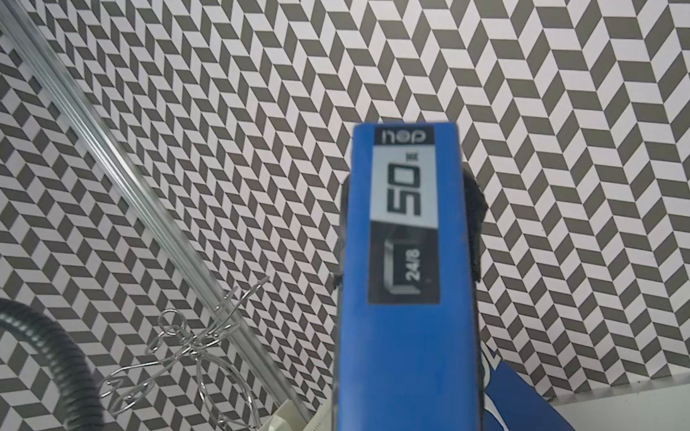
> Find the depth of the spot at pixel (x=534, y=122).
Looks like 45.0 cm.
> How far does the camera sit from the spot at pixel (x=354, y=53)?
I'd estimate 51.9 cm.
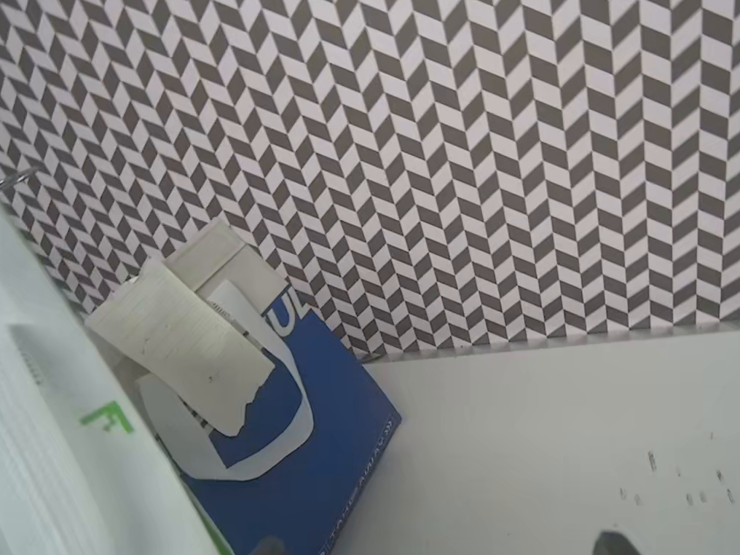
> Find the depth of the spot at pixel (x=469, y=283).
Looks like 57.9 cm.
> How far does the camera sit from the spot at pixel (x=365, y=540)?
I'd estimate 44.6 cm.
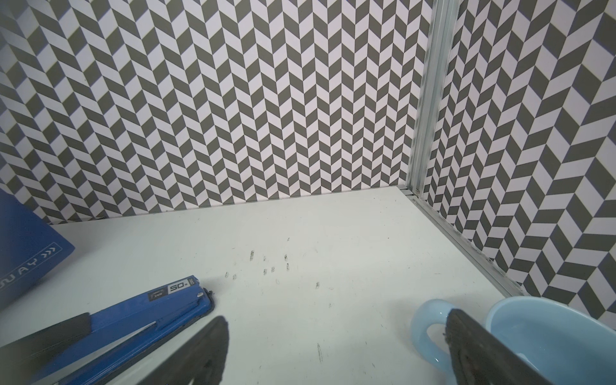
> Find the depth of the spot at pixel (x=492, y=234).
Looks like 35.1 cm.
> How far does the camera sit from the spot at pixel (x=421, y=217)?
I'd estimate 41.7 cm.
